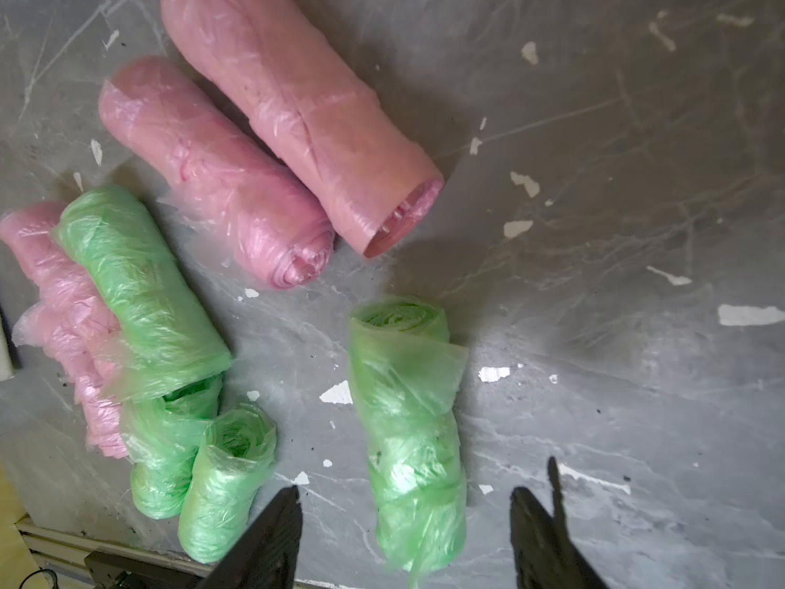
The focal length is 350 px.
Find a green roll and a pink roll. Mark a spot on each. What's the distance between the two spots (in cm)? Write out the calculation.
Green roll: pixel (408, 366), depth ≈ 11.4 cm
Pink roll: pixel (244, 35), depth ≈ 11.0 cm
Offset across the image ≈ 10.9 cm
Depth offset = 11.4 - 11.0 = 0.4 cm
Total distance = √(offset across the image² + depth offset²) = √(10.9² + 0.4²) = 10.9 cm
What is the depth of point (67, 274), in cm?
19.1
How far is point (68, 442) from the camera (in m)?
0.337
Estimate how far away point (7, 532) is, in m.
0.472
